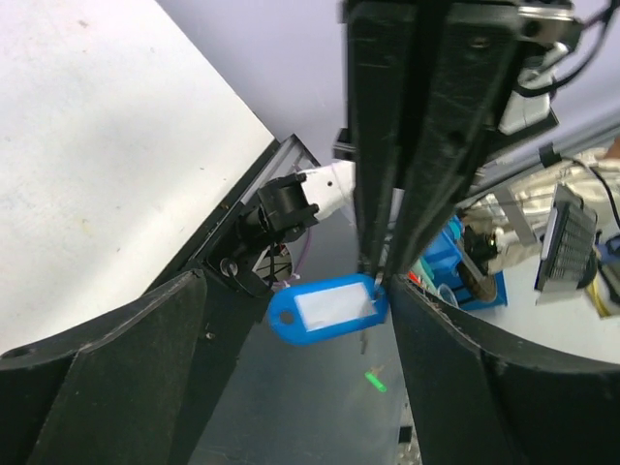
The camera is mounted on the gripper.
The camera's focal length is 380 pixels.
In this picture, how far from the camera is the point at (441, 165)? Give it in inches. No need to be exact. 6 in
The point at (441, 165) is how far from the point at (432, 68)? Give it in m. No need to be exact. 0.04 m
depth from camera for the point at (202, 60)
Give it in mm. 706 mm
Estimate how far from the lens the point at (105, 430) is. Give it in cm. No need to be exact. 8 cm
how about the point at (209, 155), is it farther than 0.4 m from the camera yes
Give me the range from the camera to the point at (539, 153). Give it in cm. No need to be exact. 66 cm
